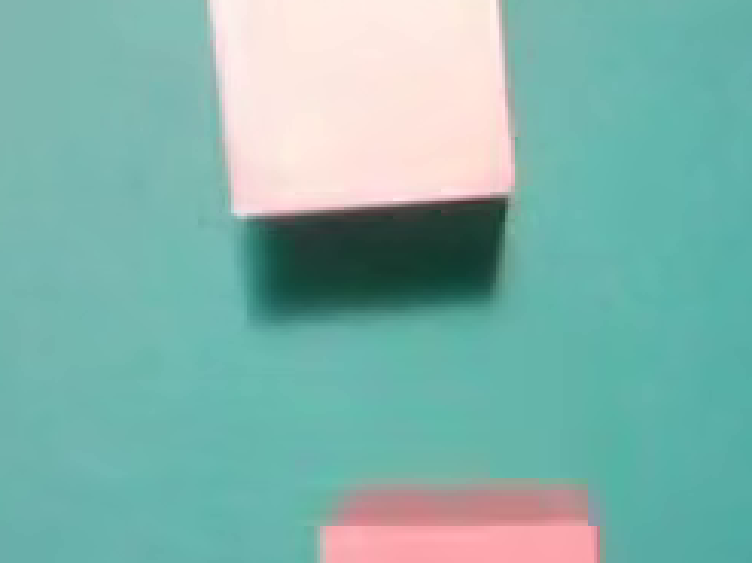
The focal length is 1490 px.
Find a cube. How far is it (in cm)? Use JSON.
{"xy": [357, 22], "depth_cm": 15.8}
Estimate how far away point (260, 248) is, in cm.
18.7
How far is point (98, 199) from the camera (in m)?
0.186
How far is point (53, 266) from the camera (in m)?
0.186
